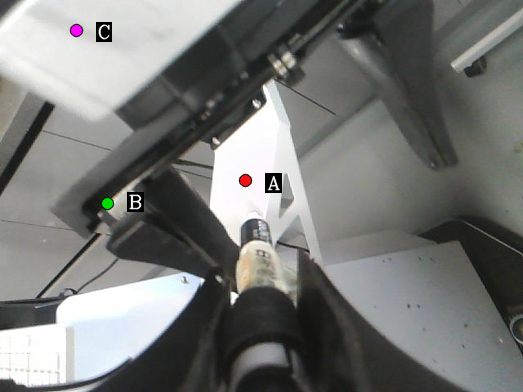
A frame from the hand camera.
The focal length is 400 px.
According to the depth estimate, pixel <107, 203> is 15.8 centimeters from the camera.
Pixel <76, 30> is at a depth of 6.3 centimeters.
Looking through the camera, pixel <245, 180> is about 49.5 centimeters away.
